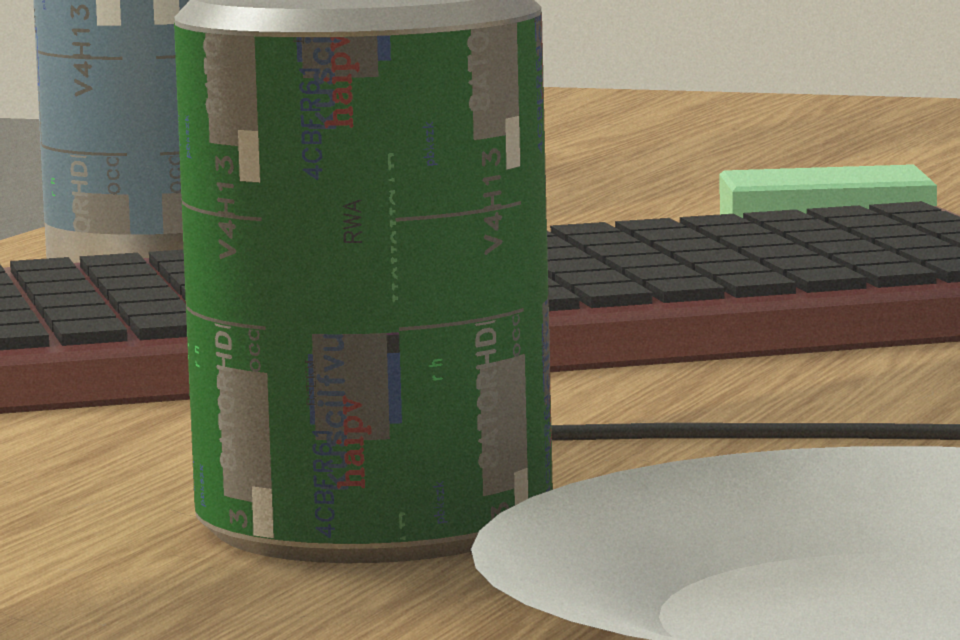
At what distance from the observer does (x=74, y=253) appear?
1.02 m

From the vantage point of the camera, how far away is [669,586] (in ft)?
2.17

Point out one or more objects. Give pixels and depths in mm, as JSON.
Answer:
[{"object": "can", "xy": [364, 271], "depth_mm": 687}]

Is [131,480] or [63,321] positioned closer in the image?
[131,480]

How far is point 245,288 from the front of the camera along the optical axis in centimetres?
69.6

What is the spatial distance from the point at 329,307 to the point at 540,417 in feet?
0.18

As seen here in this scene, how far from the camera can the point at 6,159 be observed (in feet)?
18.55

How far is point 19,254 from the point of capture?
1.08 m

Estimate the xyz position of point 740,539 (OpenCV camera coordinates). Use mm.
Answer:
(50, 42, 683)

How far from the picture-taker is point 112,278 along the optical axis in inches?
36.71

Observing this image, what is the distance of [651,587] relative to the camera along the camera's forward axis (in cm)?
65.7

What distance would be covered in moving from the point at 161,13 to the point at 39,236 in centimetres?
13.2

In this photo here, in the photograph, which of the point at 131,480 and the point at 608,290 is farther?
the point at 608,290

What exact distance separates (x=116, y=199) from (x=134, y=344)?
16.2cm

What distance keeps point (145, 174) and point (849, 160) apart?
1.014ft

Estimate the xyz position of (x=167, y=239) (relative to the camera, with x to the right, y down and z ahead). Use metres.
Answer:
(-0.089, -0.023, 1.015)

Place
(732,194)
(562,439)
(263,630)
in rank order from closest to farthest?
(263,630) < (562,439) < (732,194)

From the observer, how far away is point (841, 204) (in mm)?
1044
